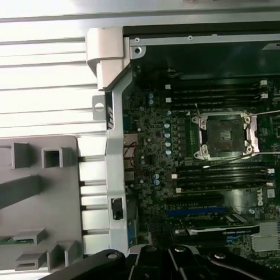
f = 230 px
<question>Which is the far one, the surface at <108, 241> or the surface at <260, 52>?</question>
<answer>It would be the surface at <108, 241>.</answer>
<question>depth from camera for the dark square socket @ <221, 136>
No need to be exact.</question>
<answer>The camera is 358 millimeters from the dark square socket @ <221, 136>.</answer>
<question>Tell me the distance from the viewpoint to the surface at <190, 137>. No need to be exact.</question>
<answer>The surface at <190, 137> sits about 360 millimeters away.</answer>
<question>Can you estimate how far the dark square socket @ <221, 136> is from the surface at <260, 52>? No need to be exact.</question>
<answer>Looks like 134 millimeters.</answer>
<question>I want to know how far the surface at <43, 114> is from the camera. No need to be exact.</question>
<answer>385 millimeters, roughly.</answer>
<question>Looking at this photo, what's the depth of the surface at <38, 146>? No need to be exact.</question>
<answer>I'd estimate 377 millimeters.</answer>
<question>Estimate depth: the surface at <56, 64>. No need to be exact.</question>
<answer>The surface at <56, 64> sits about 388 millimeters away.</answer>
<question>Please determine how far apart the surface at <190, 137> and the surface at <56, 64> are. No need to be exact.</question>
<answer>249 millimeters</answer>
